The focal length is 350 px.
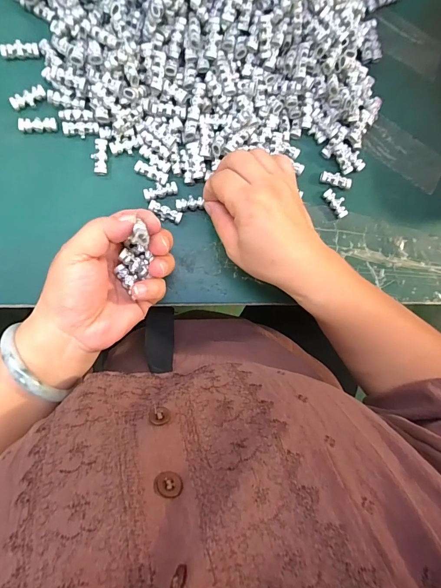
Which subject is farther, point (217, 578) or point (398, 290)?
point (398, 290)

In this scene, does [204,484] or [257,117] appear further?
[257,117]

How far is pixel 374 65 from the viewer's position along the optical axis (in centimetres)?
35.5

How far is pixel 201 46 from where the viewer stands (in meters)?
0.303

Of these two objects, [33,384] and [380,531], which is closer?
[380,531]

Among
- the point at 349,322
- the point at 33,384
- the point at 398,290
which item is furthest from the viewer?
the point at 398,290

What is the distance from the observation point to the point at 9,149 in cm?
29.7

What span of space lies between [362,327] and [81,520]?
0.228 metres

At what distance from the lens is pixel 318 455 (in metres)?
0.186

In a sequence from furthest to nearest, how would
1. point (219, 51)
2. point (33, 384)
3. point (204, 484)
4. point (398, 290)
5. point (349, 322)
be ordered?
point (398, 290)
point (219, 51)
point (349, 322)
point (33, 384)
point (204, 484)

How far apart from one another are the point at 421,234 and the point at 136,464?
342mm

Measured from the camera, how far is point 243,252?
0.271 meters

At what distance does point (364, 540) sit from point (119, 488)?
0.382ft

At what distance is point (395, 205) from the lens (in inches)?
13.92

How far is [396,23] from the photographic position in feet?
1.175

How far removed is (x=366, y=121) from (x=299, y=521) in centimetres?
33.7

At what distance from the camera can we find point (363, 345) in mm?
288

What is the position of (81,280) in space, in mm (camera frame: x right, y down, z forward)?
(-92, -9, 230)

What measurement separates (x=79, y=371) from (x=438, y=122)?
42.3 cm

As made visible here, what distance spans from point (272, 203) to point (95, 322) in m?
0.153

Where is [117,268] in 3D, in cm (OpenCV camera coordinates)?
(-8.0, -2.0, 26.9)

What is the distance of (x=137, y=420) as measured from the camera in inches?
8.15

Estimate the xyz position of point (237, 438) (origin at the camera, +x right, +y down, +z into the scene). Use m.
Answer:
(0.010, 0.082, 0.195)
